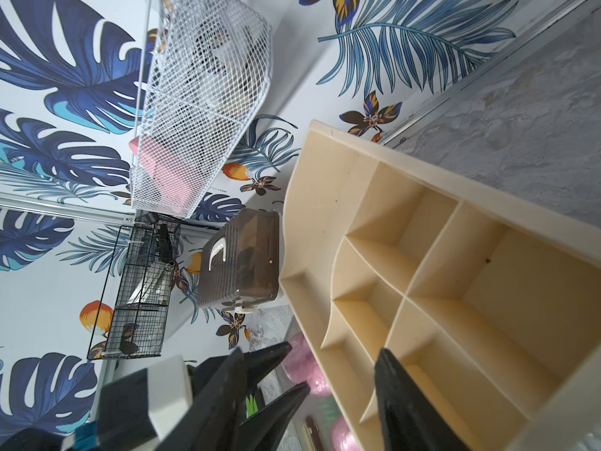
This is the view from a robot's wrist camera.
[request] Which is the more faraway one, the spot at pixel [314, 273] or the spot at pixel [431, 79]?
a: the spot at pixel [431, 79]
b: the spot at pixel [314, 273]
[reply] a
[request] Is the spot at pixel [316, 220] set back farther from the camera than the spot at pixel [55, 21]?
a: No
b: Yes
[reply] a
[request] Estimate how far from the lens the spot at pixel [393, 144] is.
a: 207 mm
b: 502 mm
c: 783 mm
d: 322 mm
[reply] b
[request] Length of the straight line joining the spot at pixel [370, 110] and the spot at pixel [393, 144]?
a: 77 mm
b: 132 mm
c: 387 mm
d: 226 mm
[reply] a
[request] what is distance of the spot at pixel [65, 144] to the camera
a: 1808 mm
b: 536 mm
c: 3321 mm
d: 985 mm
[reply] b
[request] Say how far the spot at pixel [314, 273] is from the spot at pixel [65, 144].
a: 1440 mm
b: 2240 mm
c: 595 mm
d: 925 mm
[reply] c
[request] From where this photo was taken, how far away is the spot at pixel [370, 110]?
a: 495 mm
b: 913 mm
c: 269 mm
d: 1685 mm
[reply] a
